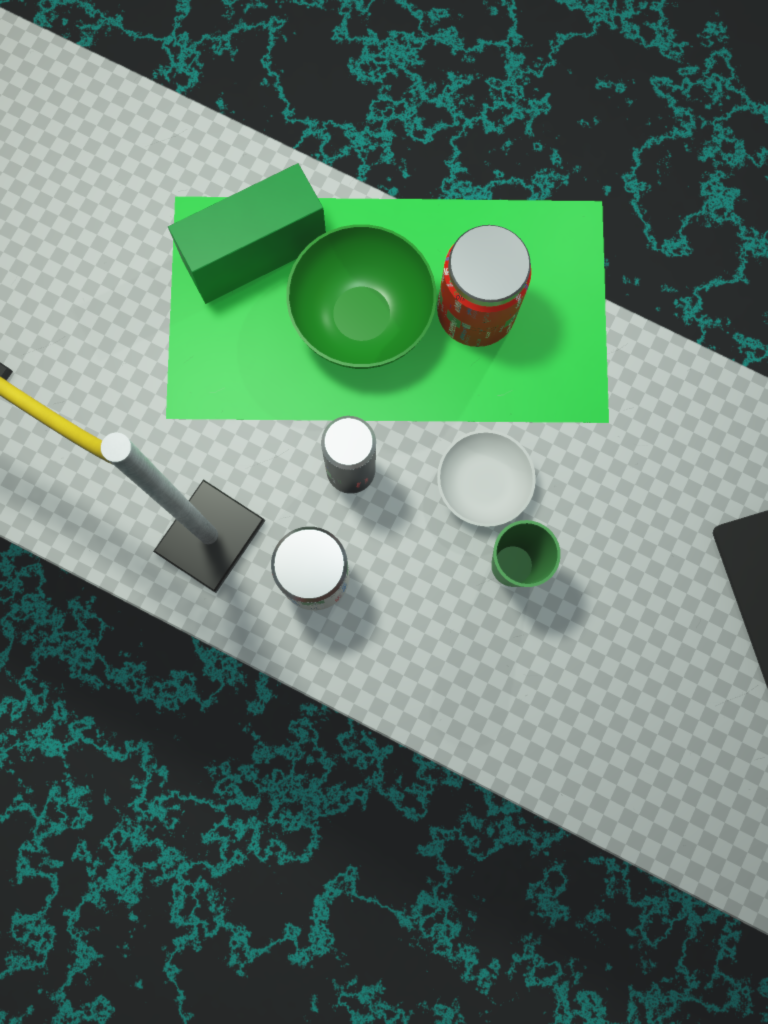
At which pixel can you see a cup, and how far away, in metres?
(525, 554), 1.104 metres

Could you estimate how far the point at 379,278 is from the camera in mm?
1150

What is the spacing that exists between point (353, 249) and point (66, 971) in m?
1.308

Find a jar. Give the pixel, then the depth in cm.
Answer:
[483, 285], 101.8 cm

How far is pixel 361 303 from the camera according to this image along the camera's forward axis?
3.767 ft

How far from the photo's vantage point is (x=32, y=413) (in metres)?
0.868

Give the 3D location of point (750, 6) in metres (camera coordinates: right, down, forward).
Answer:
(0.724, -0.999, 2.044)

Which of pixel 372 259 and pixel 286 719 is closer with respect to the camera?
pixel 372 259

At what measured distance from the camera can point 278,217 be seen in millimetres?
1072

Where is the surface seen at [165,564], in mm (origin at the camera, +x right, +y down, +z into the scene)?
(-233, 56, 1101)

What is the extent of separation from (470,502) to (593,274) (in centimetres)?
29.7

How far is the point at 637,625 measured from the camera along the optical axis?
1.098 m

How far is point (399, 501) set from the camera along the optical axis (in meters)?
1.116

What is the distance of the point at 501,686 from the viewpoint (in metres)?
1.085

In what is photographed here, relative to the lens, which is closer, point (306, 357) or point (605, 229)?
point (306, 357)

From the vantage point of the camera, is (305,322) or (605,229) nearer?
(305,322)

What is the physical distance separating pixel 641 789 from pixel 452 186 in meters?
1.286

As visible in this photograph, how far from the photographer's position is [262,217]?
1.071 m

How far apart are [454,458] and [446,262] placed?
20.7cm
